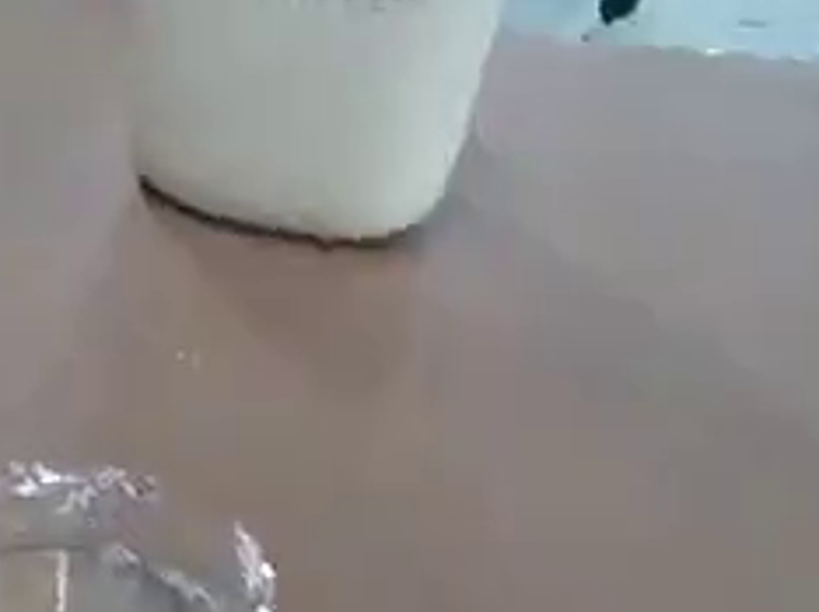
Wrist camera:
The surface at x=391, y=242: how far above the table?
Its height is 0.0 cm.
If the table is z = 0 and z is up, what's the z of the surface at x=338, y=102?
It's 5.5 cm up.
